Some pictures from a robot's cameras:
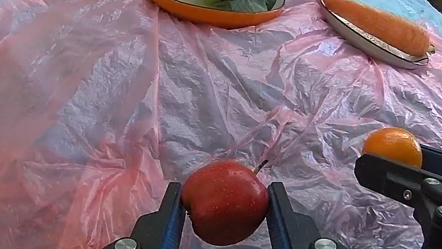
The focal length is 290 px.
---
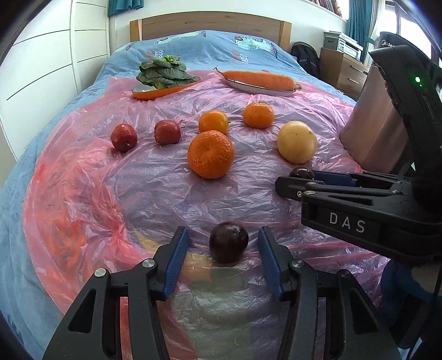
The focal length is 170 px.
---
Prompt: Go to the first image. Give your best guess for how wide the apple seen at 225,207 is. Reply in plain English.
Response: Roughly 32 mm.

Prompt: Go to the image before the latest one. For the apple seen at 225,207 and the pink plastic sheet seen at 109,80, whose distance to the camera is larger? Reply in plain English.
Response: Probably the pink plastic sheet.

